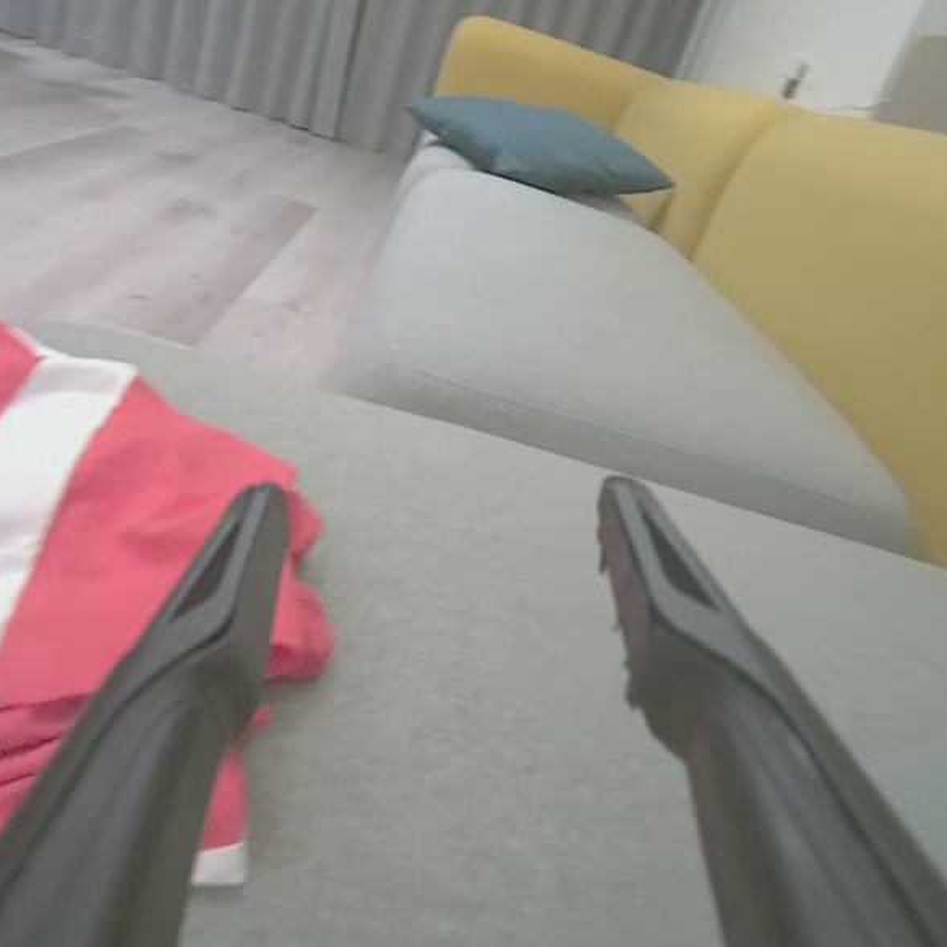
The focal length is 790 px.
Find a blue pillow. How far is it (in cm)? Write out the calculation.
Pixel: (537, 143)
Endpoints: (411, 105), (670, 186)
Size in the image = sqrt((670 - 411)^2 + (186 - 105)^2) = 271 px
Actual size ≈ 63.5 cm
Distance = focal length * actual size / size in the image = 790 * 63.5 / 271 = 185.1 cm
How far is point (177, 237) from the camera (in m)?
1.785
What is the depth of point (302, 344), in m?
1.474
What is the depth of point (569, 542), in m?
0.403
